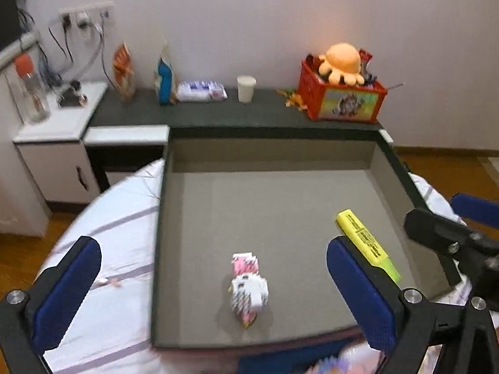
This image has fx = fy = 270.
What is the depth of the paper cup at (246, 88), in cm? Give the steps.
Physical size: about 11.0 cm
Endpoints: (246, 75), (246, 103)
Size in the image = 103 - 75 = 28 px
Depth = focal length * physical size / size in the image = 270 * 11.0 / 28 = 106.1 cm
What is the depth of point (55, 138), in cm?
83.3
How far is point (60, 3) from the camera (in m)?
0.86
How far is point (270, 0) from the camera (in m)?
0.91
